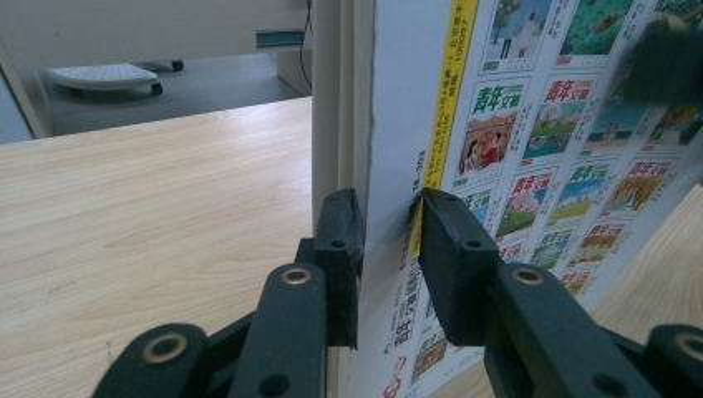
depth of point (299, 294) (millimeters): 63
nearest to cam (point (629, 286)|point (342, 151)): point (342, 151)
farther from camera (point (470, 121) vs point (80, 264)): point (80, 264)
sensor-to-point (131, 138) distance (millimeters): 368
direct distance point (342, 151)–point (470, 121) (millimeters): 38
viewer distance to point (184, 32) (millimeters): 1273
